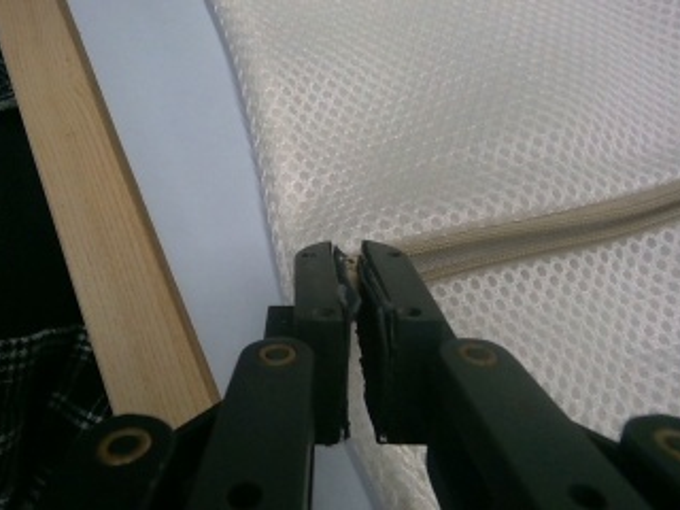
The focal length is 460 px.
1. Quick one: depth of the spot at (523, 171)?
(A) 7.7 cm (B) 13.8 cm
B
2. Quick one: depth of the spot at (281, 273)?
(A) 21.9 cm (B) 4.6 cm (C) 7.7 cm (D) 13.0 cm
D
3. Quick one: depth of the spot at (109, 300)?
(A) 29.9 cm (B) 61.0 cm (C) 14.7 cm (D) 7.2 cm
C
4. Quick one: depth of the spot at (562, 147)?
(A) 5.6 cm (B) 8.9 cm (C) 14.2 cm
C
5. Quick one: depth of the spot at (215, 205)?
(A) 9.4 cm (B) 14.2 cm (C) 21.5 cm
B
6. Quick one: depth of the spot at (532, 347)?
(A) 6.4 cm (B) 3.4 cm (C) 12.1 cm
C
